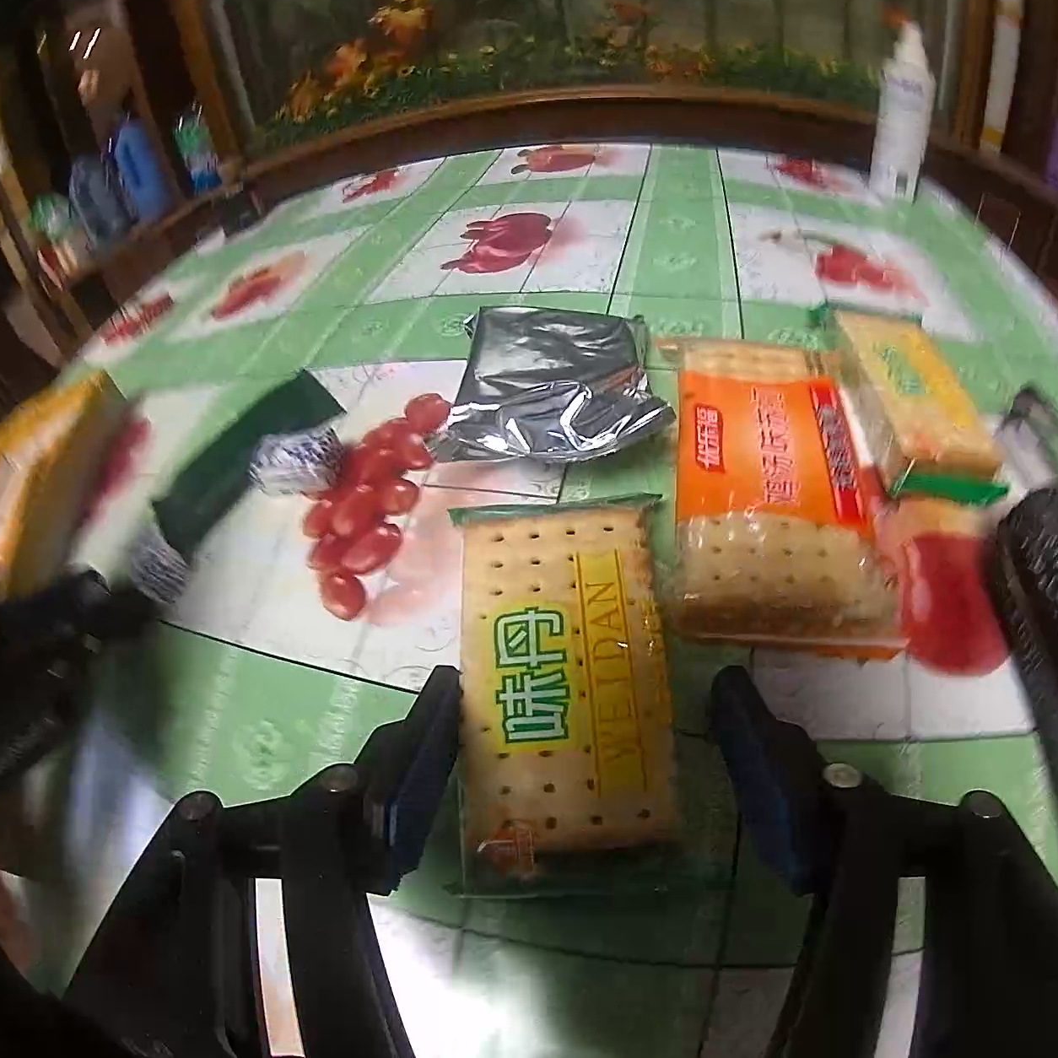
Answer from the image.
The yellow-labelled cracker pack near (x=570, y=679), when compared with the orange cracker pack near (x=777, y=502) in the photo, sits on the left.
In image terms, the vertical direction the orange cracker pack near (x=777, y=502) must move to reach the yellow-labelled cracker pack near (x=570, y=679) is down.
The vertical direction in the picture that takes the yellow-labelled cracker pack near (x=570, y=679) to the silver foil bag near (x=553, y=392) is up.
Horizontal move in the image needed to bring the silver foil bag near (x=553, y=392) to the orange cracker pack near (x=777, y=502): right.
